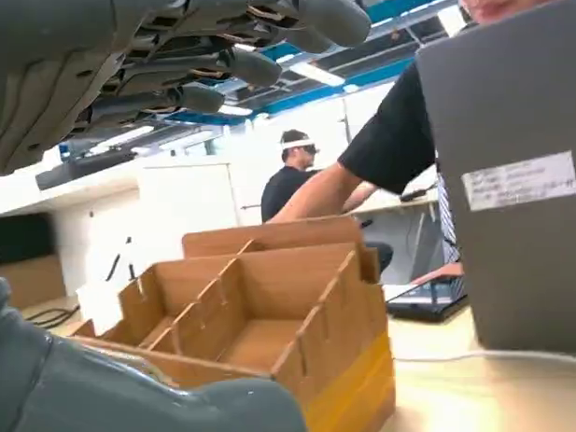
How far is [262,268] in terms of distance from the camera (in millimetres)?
295

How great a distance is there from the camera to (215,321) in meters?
0.281

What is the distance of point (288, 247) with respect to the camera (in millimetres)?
300

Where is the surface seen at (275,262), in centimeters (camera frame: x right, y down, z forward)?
(-0.9, 3.3, 28.9)

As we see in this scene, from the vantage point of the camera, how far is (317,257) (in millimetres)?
275

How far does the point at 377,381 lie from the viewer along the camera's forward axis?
0.259 meters

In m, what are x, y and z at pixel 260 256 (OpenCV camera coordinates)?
(-0.020, 0.029, 0.293)

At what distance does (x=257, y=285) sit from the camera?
0.302 m

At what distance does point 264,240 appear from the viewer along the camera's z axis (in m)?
0.309

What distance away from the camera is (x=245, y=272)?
30.2 centimetres

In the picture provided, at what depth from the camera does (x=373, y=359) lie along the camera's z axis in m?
0.256
